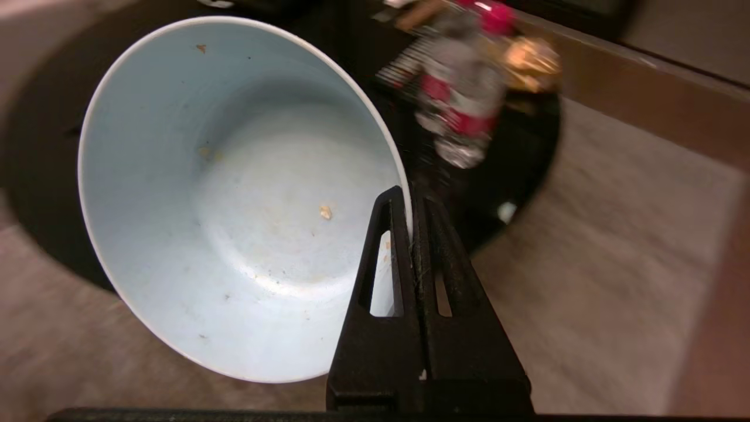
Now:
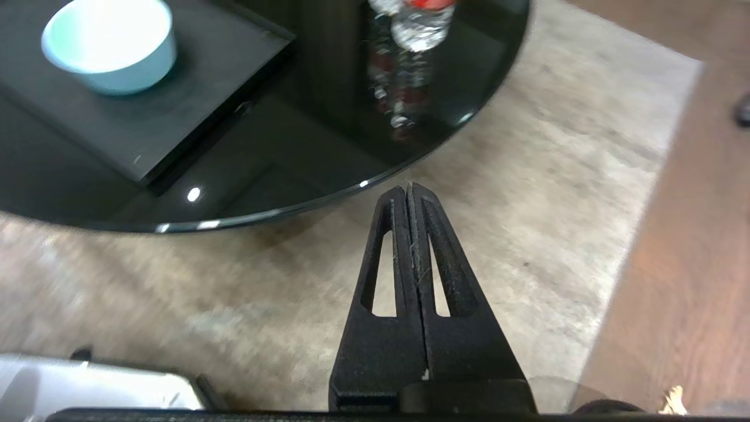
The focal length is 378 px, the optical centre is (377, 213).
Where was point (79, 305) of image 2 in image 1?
[127, 371]
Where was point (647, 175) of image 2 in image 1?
[694, 283]
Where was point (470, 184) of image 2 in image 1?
[506, 281]
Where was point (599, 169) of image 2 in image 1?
[641, 274]
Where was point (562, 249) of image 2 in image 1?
[605, 357]
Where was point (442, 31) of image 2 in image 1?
[481, 153]
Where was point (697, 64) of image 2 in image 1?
[739, 173]
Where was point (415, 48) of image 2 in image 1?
[457, 165]
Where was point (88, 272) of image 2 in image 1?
[140, 339]
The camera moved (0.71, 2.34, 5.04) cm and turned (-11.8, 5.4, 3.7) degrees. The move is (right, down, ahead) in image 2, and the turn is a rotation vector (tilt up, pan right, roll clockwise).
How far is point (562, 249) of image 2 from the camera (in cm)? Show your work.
Match in image 1: (605, 357)
Lens distortion: small
With the camera's turn undone = (605, 357) rotated by (11.8, -5.4, -3.7) degrees = (555, 256)
Disparity in x = 555 - 562 = -7 px, too small to triangulate
Depth by eye ≈ 87.2 cm
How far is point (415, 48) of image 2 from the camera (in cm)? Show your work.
Match in image 1: (457, 165)
Lens distortion: small
With the camera's turn undone = (457, 165) rotated by (11.8, -5.4, -3.7) degrees = (417, 80)
Disparity in y = 80 - 48 = 32 px
Pixels from centre = 80 - 213 = -133 px
Depth = (focal length × move down - pixels from centre × move ahead) / disparity = (378 × 2.34 - (-133) × 5.04) / 32 = (884.52 - (-670.32)) / 32 = 1554.84 / 32 = 48.6 cm
